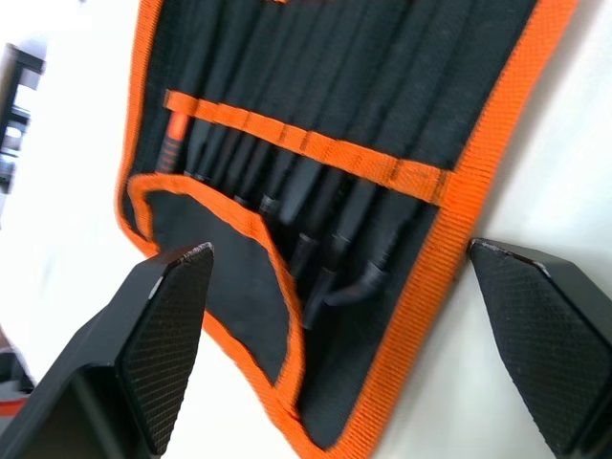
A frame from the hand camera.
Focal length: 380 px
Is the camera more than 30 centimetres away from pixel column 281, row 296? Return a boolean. False
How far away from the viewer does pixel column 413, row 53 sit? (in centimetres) 10.7 centimetres
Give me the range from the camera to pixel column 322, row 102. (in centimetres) 12.9 centimetres
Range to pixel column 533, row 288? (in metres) 0.073 metres
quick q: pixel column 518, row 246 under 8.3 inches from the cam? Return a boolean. True
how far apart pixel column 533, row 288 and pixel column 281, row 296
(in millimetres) 77 millimetres
